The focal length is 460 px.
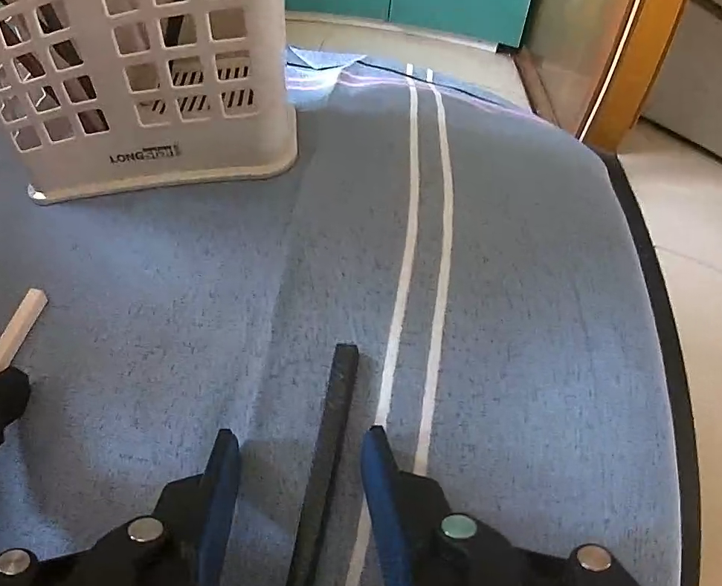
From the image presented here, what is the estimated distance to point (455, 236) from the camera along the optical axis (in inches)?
6.56

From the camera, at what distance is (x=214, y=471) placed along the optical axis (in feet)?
0.30

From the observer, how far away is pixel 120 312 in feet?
0.47

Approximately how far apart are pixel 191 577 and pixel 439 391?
0.292 ft

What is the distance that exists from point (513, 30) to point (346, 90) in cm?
130.8

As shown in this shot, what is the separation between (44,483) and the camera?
4.10 inches

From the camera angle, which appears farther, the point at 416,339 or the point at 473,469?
the point at 416,339

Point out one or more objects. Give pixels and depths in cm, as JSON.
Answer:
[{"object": "basket", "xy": [116, 30], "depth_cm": 12.5}, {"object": "black chopstick", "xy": [327, 470], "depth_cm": 11.7}]

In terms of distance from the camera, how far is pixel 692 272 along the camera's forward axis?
0.84 meters

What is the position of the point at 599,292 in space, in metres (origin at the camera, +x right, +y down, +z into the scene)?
(0.087, -0.002, 0.151)

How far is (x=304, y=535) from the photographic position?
0.345ft

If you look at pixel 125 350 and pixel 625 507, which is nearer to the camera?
pixel 625 507

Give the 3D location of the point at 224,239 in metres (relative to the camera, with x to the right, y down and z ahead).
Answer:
(-0.050, -0.020, 0.165)

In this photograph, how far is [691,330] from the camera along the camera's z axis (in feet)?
2.45

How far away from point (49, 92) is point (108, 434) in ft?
0.44

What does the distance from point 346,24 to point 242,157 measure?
135.0cm

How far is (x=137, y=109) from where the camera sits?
0.502 feet

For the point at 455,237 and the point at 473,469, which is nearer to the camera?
the point at 473,469
